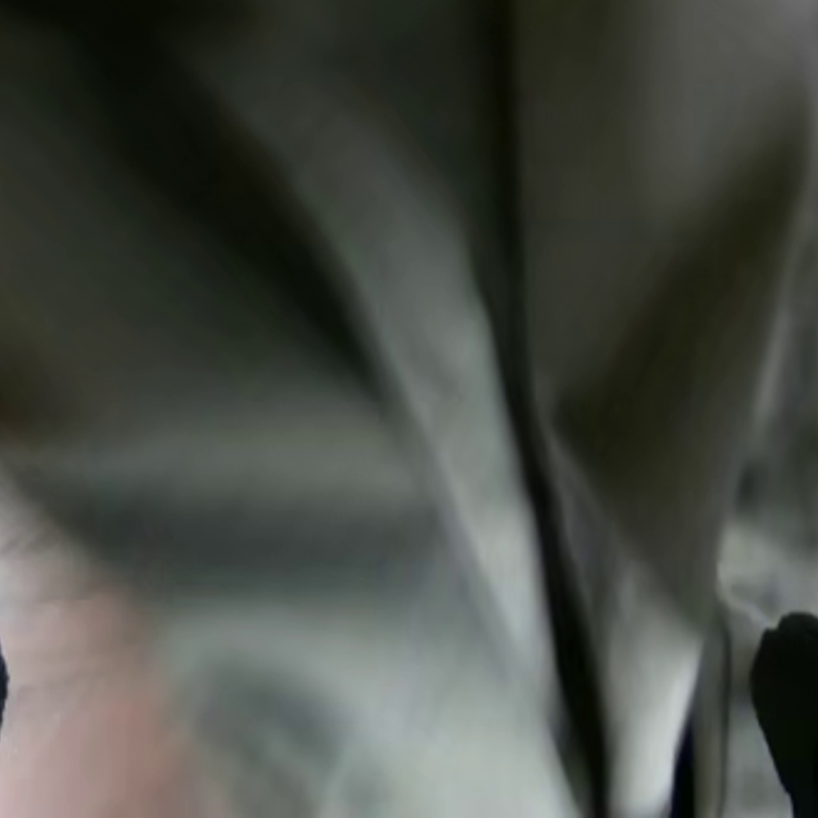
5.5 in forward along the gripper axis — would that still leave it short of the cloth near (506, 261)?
no
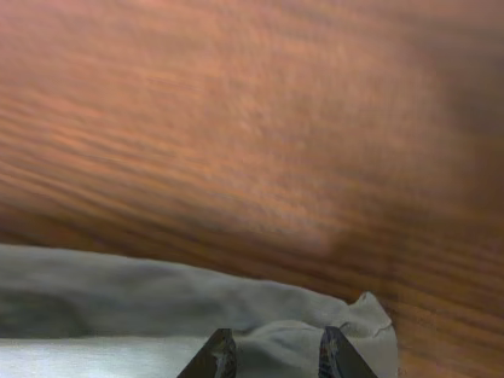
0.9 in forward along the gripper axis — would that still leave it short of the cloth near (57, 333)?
yes
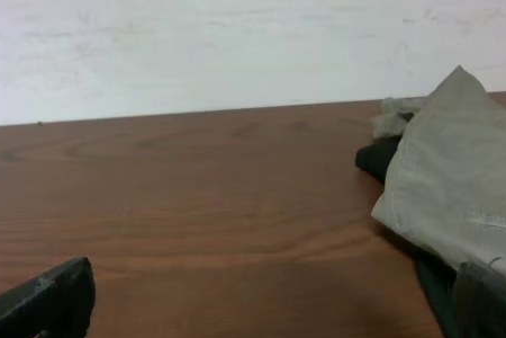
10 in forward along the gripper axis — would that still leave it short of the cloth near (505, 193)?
no
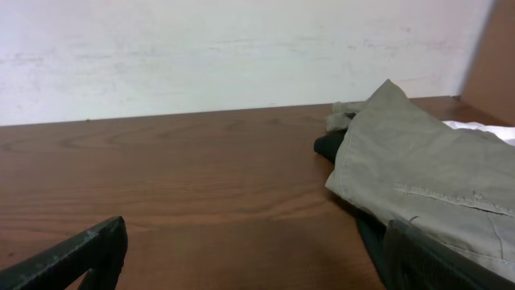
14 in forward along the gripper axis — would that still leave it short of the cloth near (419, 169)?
no
